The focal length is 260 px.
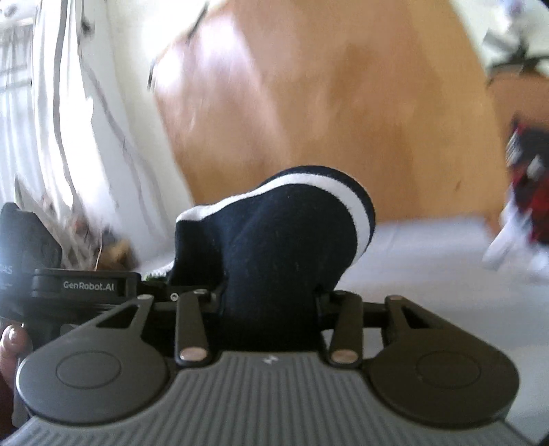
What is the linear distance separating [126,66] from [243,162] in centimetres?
89.1

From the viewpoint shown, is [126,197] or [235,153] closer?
[235,153]

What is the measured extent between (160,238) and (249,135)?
32.67 inches

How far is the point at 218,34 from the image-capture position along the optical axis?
17.74 inches

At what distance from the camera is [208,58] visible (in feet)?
1.613

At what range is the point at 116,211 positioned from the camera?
1.031 meters

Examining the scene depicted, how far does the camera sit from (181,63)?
0.539m

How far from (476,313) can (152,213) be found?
1224 mm

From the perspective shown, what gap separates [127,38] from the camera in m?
0.803

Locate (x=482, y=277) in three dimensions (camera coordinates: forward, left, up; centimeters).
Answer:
(19.6, -21.9, -5.9)

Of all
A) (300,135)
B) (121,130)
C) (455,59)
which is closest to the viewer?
(455,59)

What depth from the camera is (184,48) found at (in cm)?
51.3

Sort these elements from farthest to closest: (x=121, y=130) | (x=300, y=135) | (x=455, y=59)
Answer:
(x=121, y=130), (x=300, y=135), (x=455, y=59)

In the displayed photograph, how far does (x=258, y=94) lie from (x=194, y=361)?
0.509 meters

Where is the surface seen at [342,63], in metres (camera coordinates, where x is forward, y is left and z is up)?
(0.365, -0.117, 0.270)

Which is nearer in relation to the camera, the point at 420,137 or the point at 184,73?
the point at 420,137

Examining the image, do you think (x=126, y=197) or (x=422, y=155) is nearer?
(x=422, y=155)

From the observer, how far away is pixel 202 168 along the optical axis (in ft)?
2.079

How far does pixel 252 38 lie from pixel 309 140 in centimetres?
24.9

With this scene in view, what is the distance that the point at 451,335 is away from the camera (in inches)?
2.10

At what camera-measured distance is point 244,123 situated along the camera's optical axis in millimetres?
515

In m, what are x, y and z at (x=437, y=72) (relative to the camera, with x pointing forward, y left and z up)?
(0.288, -0.257, 0.235)

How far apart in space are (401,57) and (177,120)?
56.4 centimetres
